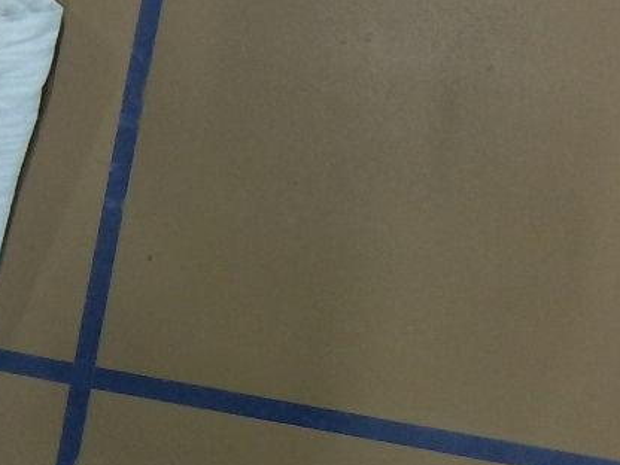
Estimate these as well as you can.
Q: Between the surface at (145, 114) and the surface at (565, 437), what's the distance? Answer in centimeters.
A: About 23 cm apart.
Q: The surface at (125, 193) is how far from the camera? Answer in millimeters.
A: Approximately 309 mm.
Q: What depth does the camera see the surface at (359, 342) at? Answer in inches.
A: I'd estimate 12 in.
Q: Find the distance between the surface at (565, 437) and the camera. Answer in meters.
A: It's about 0.30 m away.
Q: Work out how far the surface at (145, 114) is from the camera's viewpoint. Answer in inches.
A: Maybe 12 in.
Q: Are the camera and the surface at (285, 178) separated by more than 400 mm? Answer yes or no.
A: no
